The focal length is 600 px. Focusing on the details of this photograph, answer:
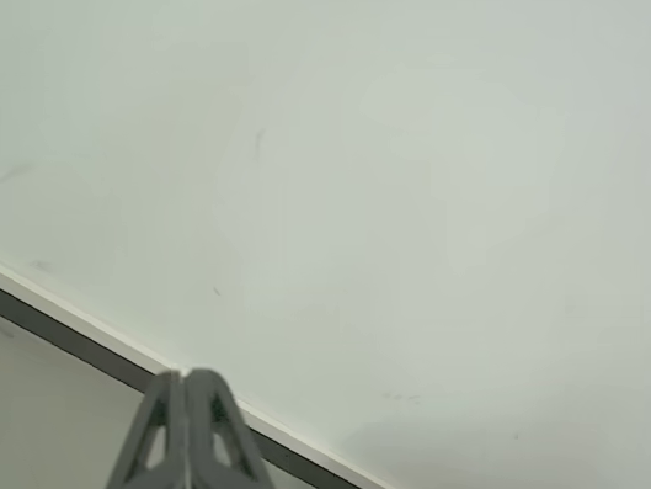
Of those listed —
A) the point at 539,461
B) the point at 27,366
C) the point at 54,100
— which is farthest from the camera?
the point at 539,461

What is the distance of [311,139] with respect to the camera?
2.163 ft

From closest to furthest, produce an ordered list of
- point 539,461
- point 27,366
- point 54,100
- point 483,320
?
point 54,100 < point 27,366 < point 483,320 < point 539,461

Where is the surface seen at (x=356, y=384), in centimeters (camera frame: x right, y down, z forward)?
(4.2, 18.9, 82.5)

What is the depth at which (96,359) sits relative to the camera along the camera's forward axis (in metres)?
0.747

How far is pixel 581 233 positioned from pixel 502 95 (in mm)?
192

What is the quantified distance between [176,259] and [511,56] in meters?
0.393

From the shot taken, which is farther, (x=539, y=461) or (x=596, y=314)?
(x=539, y=461)

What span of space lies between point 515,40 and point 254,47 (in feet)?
0.792

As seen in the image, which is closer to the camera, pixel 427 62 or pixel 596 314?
pixel 427 62

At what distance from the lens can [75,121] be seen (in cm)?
61.2

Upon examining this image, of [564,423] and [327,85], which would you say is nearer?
[327,85]

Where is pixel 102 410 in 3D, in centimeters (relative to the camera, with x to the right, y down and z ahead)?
(-27.9, 21.0, 71.1)

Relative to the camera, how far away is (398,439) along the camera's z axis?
2.894 ft

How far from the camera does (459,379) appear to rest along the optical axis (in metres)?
0.838

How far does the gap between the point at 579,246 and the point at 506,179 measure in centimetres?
12.8

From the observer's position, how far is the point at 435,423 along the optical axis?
87.3cm

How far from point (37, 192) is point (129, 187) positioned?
4.21 inches

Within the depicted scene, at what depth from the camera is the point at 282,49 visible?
614 mm

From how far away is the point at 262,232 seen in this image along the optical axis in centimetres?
70.1

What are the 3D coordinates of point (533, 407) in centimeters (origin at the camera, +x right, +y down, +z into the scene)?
(27.7, 22.3, 87.4)

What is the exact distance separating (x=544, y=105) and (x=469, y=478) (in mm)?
550

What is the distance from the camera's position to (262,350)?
0.780 m
